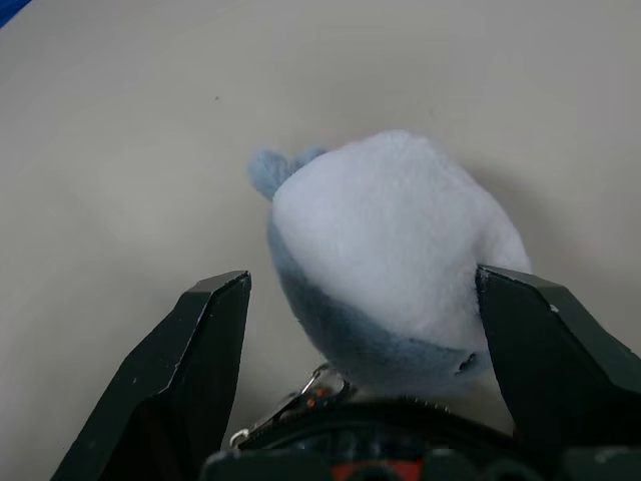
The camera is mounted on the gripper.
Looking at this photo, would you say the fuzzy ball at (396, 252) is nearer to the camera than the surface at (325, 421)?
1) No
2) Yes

2) Yes

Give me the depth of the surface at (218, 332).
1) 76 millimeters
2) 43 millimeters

1) 76 millimeters

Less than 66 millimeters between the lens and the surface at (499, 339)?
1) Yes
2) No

2) No

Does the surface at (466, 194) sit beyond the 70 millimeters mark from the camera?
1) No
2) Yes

2) Yes

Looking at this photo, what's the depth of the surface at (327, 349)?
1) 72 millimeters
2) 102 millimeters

2) 102 millimeters

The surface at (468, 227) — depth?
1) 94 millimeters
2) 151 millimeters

1) 94 millimeters

